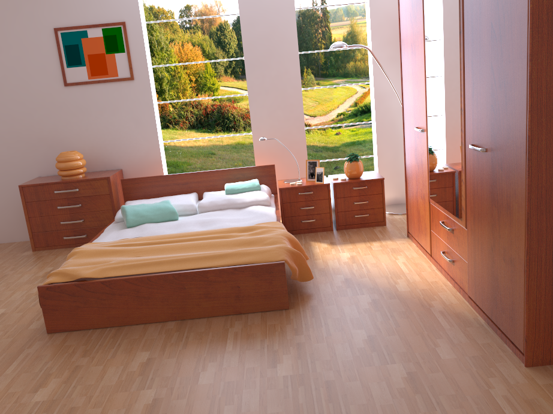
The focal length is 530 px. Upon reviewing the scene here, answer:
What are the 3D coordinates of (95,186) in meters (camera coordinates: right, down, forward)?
(-1.61, -0.19, 4.79)

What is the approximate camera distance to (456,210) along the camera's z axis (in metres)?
3.02

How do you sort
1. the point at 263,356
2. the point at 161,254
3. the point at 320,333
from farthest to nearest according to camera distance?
the point at 161,254 > the point at 320,333 > the point at 263,356

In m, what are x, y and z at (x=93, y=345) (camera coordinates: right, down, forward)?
(-1.00, 0.76, 2.94)

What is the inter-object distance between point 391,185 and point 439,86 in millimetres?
2214

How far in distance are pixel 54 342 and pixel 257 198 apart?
1.97 metres

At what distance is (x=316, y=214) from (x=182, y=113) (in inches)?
127

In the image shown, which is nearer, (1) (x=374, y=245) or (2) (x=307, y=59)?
(1) (x=374, y=245)

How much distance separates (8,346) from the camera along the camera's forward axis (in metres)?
3.03

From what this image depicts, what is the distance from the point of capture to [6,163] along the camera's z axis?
16.8ft

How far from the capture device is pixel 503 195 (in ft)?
7.80

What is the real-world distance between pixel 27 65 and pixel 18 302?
2.38 m

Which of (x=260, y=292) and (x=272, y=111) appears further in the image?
(x=272, y=111)

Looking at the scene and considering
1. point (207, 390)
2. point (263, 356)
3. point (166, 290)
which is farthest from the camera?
point (166, 290)

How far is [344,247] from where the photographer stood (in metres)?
4.16

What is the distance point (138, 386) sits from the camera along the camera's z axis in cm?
248

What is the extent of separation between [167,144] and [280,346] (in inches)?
192

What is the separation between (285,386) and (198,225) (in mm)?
1905

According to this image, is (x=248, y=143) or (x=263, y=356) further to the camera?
(x=248, y=143)

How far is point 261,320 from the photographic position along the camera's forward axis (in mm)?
3038

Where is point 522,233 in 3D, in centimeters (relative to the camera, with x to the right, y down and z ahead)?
(104, 11, 223)

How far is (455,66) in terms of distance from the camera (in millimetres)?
2805

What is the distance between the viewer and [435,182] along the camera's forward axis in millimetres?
3369
